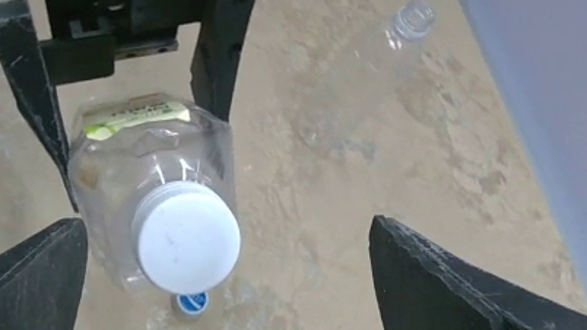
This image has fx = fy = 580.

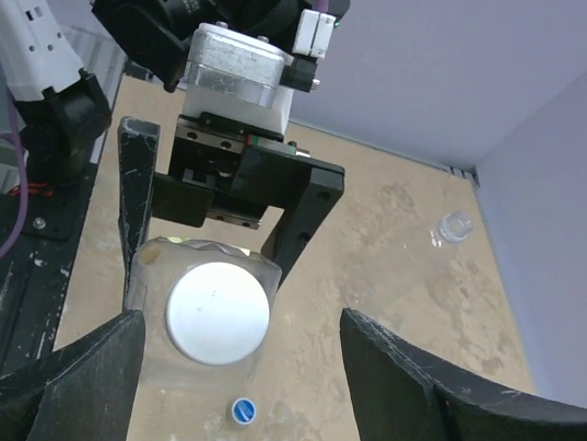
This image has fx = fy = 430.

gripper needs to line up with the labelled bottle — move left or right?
right

